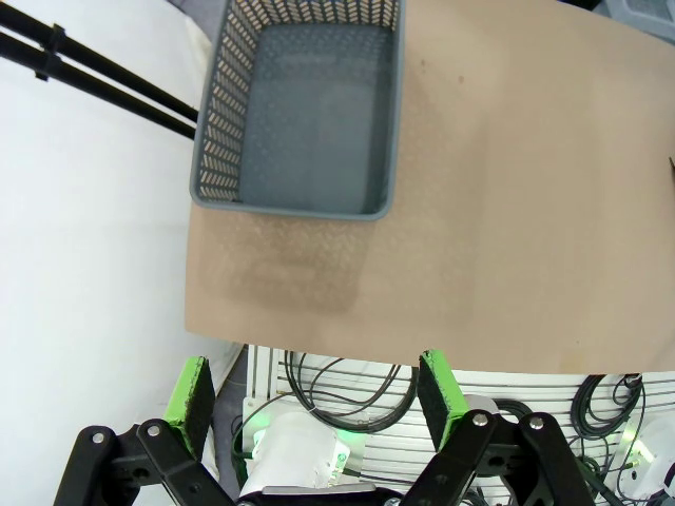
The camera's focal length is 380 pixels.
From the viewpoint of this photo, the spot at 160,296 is 89.5 cm away.
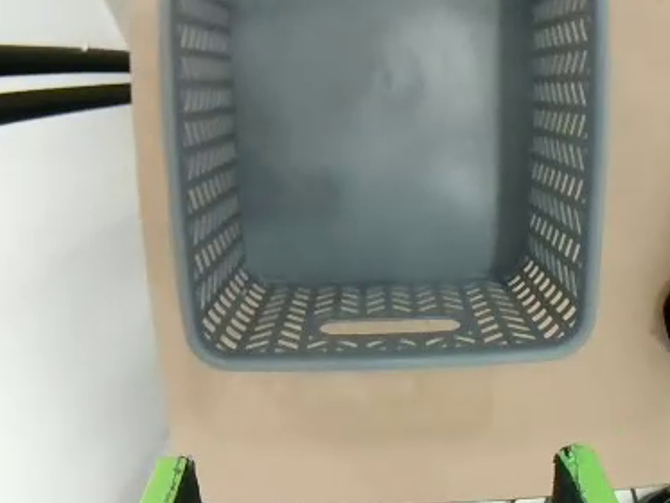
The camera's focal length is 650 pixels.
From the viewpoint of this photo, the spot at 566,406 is 48.4 cm away.
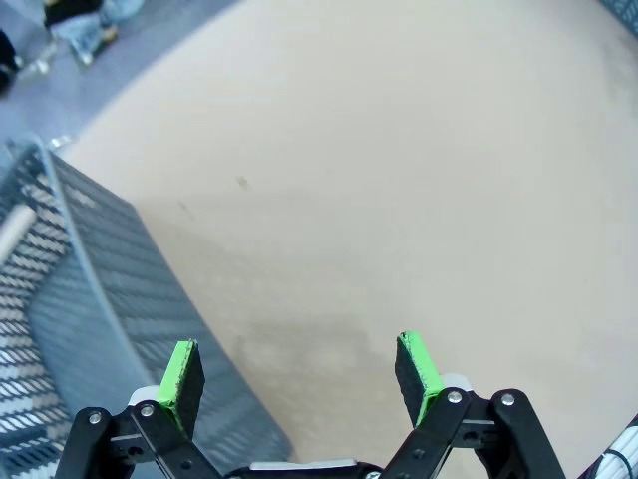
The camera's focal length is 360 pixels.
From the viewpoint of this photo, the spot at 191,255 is 29.9 cm away.
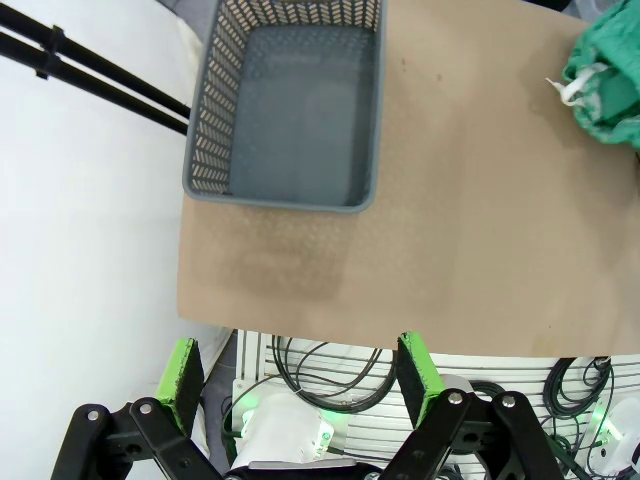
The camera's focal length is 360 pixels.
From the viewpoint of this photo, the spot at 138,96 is 52.9 cm away.
